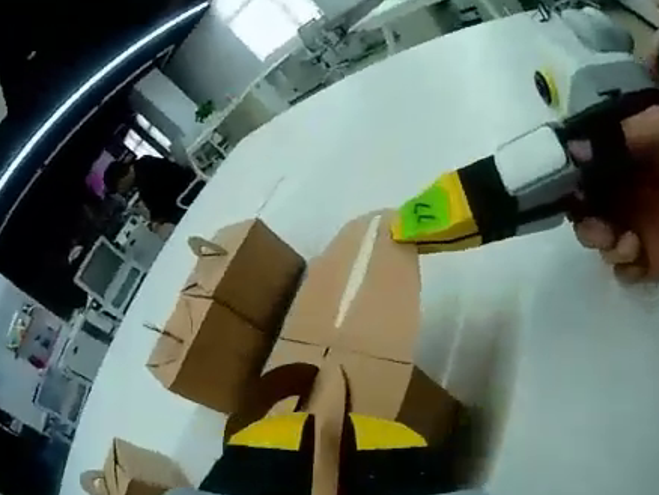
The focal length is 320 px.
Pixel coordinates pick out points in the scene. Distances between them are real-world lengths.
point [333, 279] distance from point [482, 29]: 68 cm
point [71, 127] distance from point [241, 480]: 544 cm
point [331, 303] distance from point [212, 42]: 604 cm
